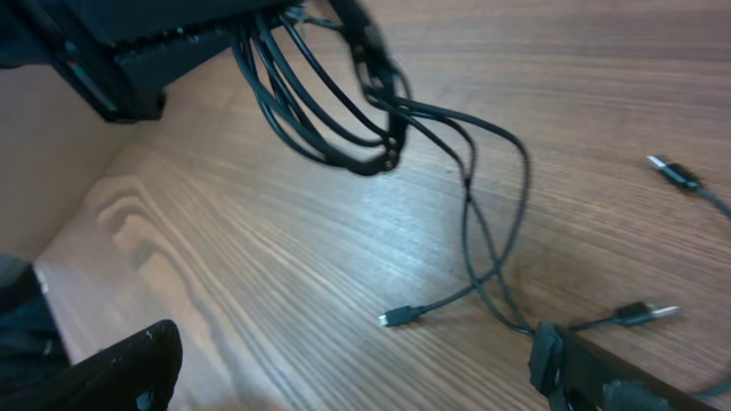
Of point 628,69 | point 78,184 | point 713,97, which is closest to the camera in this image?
point 713,97

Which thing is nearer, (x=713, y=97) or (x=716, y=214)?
(x=716, y=214)

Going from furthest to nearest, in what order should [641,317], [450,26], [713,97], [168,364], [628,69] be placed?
1. [450,26]
2. [628,69]
3. [713,97]
4. [641,317]
5. [168,364]

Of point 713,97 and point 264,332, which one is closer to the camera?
point 713,97

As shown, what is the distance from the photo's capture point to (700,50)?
0.282 meters

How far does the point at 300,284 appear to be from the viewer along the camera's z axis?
364mm

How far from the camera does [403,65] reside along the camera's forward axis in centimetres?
44.2

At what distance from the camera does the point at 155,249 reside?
51.8cm

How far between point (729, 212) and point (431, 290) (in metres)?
0.196

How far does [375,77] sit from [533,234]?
172 millimetres

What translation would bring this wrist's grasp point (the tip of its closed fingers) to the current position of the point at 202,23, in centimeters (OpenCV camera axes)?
(-6.4, -10.9, 5.5)

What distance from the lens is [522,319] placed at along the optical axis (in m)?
0.256

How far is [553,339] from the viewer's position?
0.288 feet

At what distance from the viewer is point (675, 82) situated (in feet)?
0.918

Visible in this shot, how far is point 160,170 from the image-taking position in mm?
618

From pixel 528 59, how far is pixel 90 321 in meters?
0.643

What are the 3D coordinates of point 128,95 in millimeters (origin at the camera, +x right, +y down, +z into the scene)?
(-103, -49, 163)

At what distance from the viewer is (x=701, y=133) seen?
0.838ft

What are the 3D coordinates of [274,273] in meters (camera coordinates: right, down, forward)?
(-0.091, 0.072, 0.388)

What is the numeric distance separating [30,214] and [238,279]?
545 millimetres

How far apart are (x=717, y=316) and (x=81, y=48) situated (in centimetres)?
34.0

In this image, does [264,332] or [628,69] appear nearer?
[628,69]

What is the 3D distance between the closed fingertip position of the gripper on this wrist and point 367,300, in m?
0.231

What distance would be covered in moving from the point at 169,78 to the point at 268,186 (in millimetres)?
300

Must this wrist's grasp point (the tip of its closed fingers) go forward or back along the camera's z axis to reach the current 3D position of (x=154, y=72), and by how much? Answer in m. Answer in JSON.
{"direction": "forward", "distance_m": 0.061}

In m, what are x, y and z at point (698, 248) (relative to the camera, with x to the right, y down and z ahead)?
(0.209, 0.027, 0.227)

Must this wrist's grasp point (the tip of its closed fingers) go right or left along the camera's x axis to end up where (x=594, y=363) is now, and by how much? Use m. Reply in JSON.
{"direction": "right", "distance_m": 0.046}
